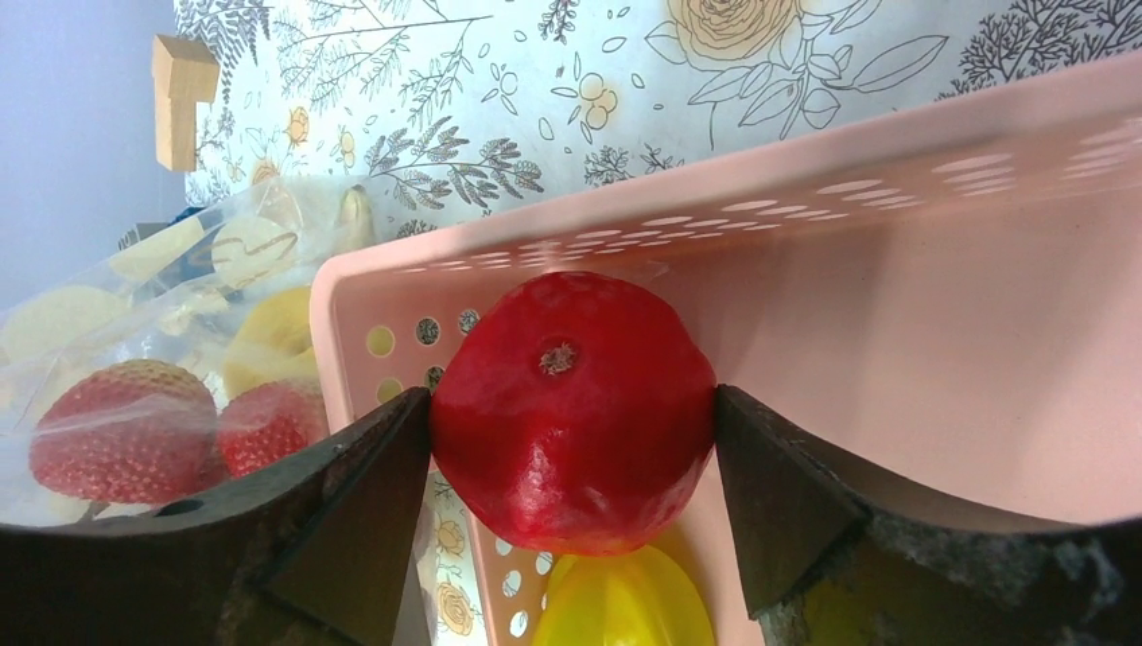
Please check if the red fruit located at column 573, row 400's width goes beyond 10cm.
No.
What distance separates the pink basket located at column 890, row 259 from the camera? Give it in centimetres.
14.2
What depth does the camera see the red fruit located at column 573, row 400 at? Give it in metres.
0.117
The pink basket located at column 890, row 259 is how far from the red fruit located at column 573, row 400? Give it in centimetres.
8.8
